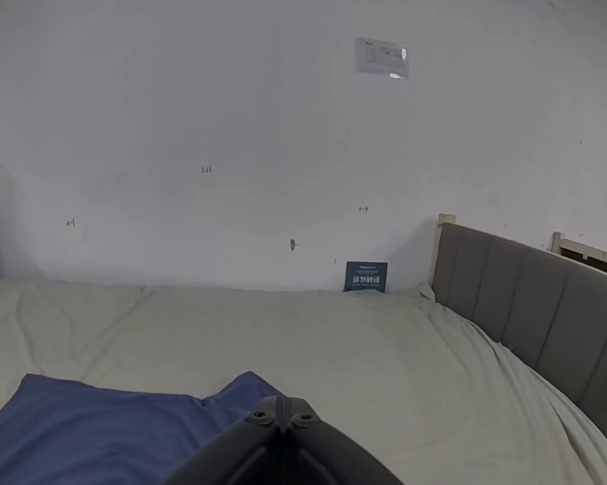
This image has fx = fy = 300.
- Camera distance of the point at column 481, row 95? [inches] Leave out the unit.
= 44.3
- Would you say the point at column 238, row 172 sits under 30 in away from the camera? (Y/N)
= N
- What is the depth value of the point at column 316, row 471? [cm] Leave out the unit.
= 6.4
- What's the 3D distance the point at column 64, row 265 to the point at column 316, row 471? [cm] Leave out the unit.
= 148.9
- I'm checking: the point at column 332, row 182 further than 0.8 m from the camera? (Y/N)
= Y
